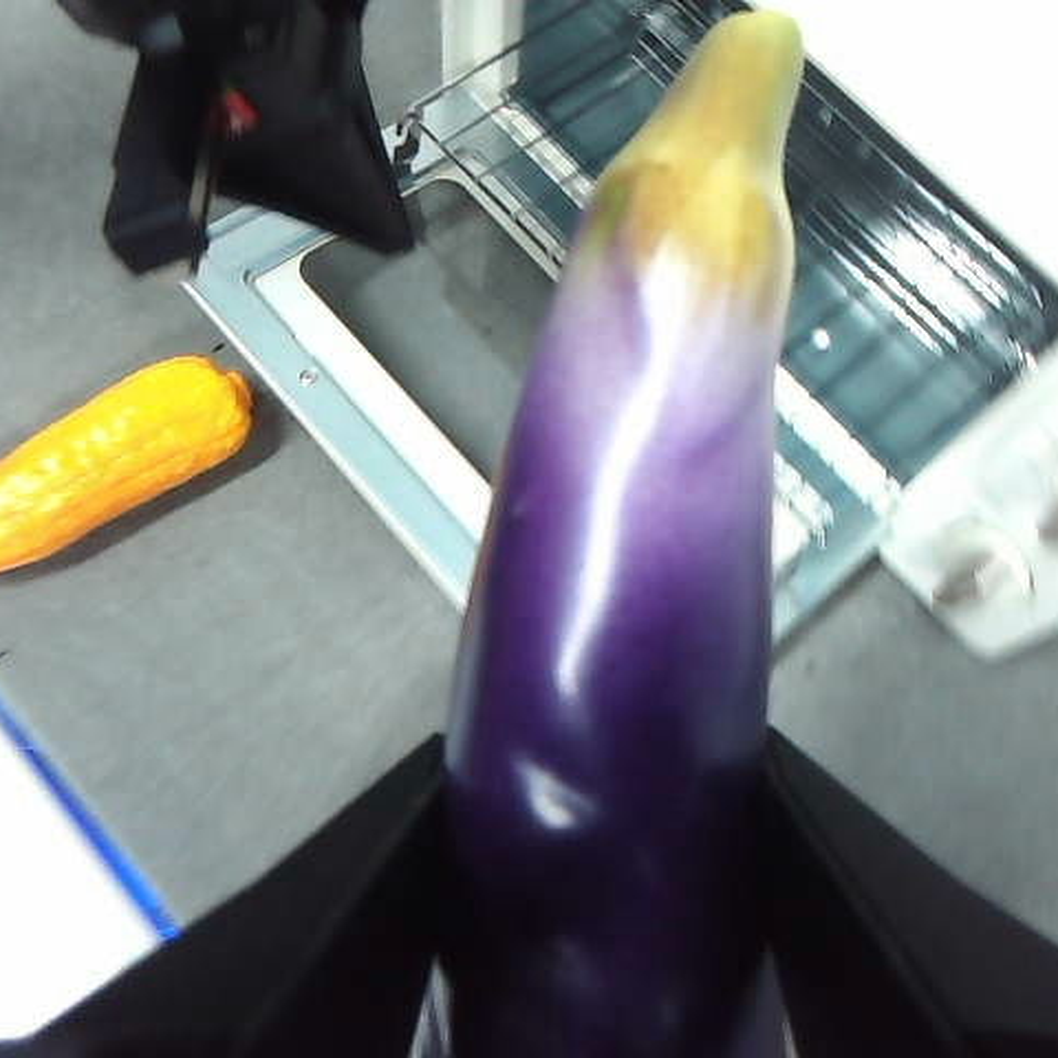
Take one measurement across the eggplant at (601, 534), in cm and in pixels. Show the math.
Actual size ≈ 2.7 cm
Endpoints: (489, 529), (768, 542)
Apparent size = √((768 - 489)² + (542 - 529)²) = 279 px
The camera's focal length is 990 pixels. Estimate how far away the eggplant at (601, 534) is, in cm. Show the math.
Depth = focal length · actual size / apparent size = 990 · 2.7 / 279 = 9.6 cm
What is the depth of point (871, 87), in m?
0.297
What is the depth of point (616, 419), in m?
0.089
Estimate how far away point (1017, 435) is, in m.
0.330
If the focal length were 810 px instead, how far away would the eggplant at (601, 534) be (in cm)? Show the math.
Depth = focal length · actual size / apparent size = 810 · 2.7 / 279 = 7.8 cm
